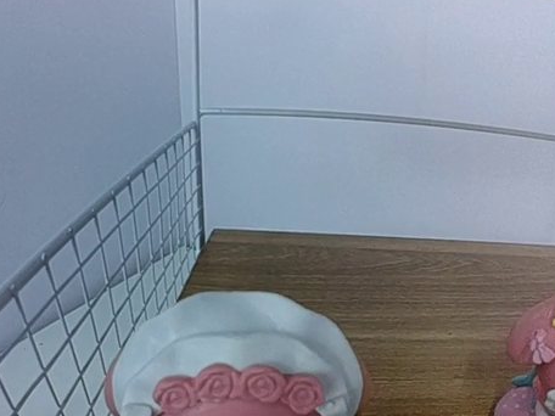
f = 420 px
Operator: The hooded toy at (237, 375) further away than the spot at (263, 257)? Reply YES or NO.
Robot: NO
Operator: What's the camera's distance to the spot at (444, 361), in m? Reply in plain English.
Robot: The spot at (444, 361) lies at roughly 0.143 m from the camera.
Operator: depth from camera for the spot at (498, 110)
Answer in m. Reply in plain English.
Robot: In camera coordinates, the spot at (498, 110) has a depth of 0.451 m.
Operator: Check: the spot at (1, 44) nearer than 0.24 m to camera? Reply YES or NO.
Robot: NO
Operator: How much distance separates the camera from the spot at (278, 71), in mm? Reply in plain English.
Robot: The z-distance from the camera to the spot at (278, 71) is 577 mm.
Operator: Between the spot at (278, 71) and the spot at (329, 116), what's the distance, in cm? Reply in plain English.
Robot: As the crow flies, the spot at (278, 71) to the spot at (329, 116) is 9.8 cm.
